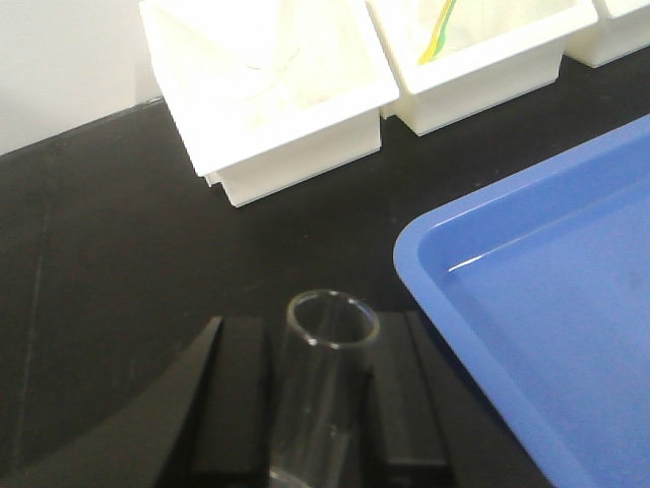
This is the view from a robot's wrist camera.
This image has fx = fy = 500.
Q: I'd like the distance from the camera to point <386, 347>. [centimetres] A rough figure will do.
A: 10
Q: Could you estimate how far the blue tray near <548, 264> is from the camera in centimetres? A rough figure will do.
A: 29
Q: What's the 3D distance point <386, 67> to the blue tray near <548, 264> in centimetres? A rough figure will do.
A: 17
